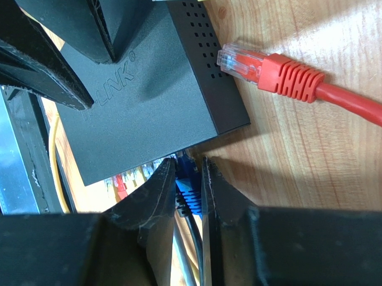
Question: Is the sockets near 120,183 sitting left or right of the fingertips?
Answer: Left, that's it.

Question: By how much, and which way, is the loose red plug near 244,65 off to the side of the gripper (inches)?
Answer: 0.9 in to the right or so.

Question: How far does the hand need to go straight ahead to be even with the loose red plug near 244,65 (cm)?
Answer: The loose red plug near 244,65: 1.0 cm.

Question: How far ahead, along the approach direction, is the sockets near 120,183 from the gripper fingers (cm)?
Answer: The sockets near 120,183 is 1.4 cm ahead.

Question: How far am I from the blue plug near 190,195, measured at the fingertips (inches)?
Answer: 0.6 in, roughly.

